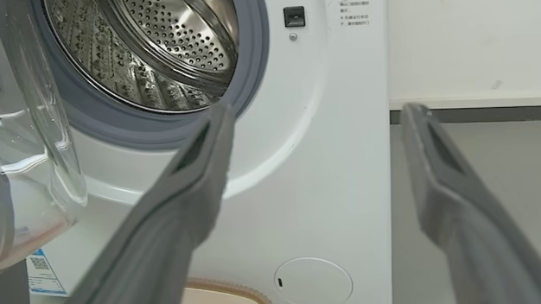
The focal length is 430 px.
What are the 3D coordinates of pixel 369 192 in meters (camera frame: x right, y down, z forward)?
(0.123, 0.050, 0.536)

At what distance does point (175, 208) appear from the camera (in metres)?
0.09

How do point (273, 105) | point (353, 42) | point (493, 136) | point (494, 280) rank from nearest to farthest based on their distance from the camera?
point (494, 280) < point (353, 42) < point (273, 105) < point (493, 136)

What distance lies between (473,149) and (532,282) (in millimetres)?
1022

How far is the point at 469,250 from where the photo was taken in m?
0.07

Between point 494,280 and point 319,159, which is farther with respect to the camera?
point 319,159

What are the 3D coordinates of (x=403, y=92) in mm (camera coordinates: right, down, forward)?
(337, -150, 1062)

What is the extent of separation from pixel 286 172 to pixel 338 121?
0.328 ft

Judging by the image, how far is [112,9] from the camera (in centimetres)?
86.5

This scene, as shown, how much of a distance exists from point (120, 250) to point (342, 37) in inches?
15.29

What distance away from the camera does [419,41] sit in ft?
3.23

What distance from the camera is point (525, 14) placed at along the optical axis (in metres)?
0.90

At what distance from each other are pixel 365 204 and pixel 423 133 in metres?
0.47

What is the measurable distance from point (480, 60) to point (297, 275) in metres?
0.70

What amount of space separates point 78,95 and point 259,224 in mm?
303

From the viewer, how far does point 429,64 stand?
1.01 metres

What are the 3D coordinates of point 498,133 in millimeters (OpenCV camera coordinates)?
(567, -44, 1027)

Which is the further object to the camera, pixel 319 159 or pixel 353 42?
pixel 319 159

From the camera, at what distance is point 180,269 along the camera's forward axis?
0.275 feet

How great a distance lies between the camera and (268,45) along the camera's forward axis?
0.47 metres

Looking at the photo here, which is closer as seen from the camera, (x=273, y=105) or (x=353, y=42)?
(x=353, y=42)

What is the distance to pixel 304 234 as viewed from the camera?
1.964 ft

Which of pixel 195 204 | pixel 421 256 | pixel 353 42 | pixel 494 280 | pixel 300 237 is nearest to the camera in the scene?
pixel 494 280
